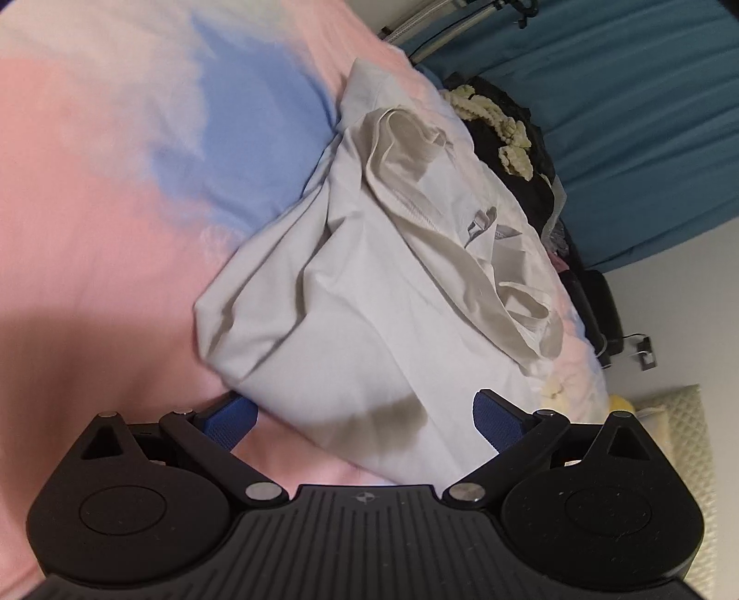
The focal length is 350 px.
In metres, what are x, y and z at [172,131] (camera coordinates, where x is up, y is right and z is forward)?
(0.092, -0.100, 0.142)

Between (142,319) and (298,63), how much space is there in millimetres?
271

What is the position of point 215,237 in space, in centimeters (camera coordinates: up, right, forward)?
(3.4, -7.0, 15.0)

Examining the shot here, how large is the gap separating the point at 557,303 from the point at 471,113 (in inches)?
33.77

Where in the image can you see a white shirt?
[351,314]

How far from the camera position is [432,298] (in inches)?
10.35

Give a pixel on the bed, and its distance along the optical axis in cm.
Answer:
[83, 259], 10.0 cm

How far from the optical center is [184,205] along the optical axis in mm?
141

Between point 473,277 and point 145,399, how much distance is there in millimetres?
236

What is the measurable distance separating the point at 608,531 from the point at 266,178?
0.689ft

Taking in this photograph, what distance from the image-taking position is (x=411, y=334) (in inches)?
8.84

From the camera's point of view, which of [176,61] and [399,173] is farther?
[399,173]

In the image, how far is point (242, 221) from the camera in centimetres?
16.4

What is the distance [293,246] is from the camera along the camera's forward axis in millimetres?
171

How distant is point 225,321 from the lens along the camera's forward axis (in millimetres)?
138

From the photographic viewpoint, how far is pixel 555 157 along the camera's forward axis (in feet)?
4.619

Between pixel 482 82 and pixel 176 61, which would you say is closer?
pixel 176 61

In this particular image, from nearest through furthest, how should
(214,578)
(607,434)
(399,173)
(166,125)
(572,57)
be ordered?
(214,578), (607,434), (166,125), (399,173), (572,57)

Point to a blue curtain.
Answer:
(647, 139)

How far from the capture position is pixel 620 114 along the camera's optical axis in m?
1.101
